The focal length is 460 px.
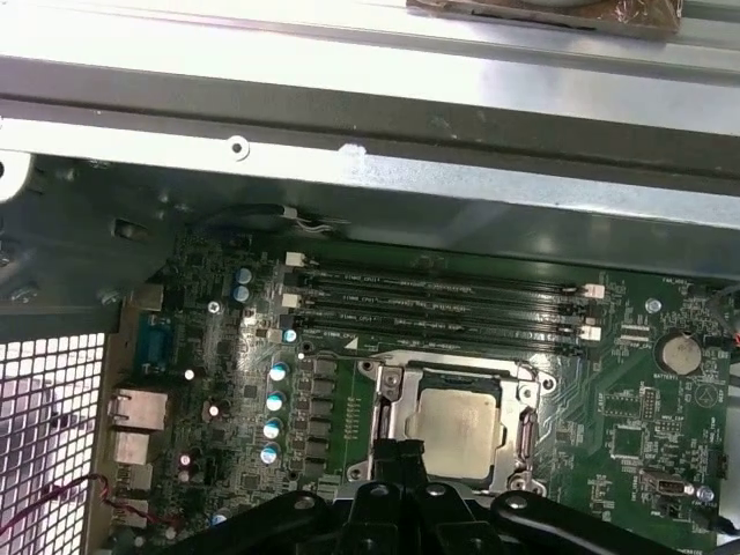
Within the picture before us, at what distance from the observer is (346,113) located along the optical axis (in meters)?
0.090

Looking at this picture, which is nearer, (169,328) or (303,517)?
(303,517)

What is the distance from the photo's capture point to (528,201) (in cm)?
9.1

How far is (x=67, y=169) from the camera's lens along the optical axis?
0.399 feet

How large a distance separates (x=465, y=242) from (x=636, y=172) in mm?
119

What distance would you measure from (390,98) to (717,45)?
0.953 ft

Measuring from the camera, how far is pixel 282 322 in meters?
0.220

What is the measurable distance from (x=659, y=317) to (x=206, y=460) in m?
0.246

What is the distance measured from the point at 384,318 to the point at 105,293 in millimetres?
127

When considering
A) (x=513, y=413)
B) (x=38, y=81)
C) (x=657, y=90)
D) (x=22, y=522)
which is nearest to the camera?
(x=38, y=81)

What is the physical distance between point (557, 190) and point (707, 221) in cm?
3.1

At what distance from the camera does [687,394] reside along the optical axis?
0.238m

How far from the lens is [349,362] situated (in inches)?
9.33

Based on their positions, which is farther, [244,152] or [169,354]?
[169,354]

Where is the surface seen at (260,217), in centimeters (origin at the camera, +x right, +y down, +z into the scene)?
(-4.9, -3.0, 21.1)

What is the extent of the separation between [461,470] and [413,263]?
0.106 metres

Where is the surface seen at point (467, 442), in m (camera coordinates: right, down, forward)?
(0.050, 0.079, 0.228)

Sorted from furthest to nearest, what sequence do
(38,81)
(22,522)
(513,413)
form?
(513,413)
(22,522)
(38,81)

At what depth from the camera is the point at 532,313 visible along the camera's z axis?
23.7 cm

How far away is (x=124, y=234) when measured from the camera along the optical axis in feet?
0.507

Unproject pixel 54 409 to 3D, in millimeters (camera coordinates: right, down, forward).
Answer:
(-118, 48, 171)

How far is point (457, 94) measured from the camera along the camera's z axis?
0.877ft

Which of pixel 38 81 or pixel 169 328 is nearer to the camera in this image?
pixel 38 81
